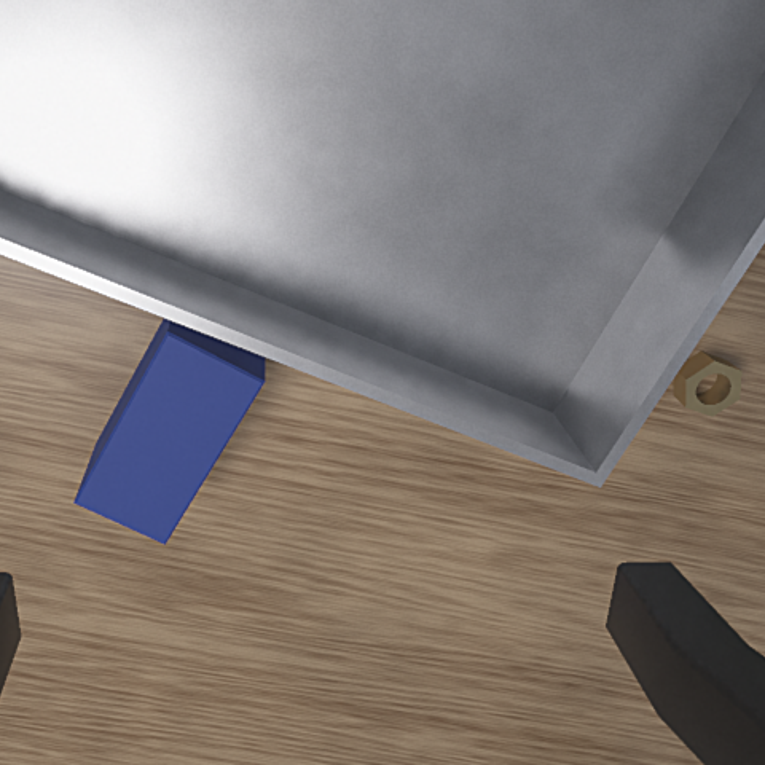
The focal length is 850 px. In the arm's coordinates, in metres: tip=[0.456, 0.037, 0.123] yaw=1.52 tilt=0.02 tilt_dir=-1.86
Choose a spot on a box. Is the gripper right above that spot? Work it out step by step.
Box: pixel (169, 429)
Where the gripper would land: (285, 274)
Gap right in the image ≈ -0.038 m
Gap up in the image ≈ -0.038 m
Image right, in the arm's axes = (cos(yaw), sin(yaw)) = (cos(1.52), sin(1.52)) = (0.051, 0.999)
Image up, in the arm's axes = (-sin(yaw), cos(yaw)) = (-0.999, 0.051)
Move = gap right · image right + gap up · image up = -0.038 · (0.051, 0.999) + (-0.038) · (-0.999, 0.051) = (0.036, -0.040) m
Target = tip + move = (0.456, 0.037) + (0.036, -0.040) = (0.492, -0.003) m
Length of the move = √(0.036² + (-0.040)²) = 0.054 m
Lined up (within 0.02 m)? 0.054 ≥ 0.02, so no
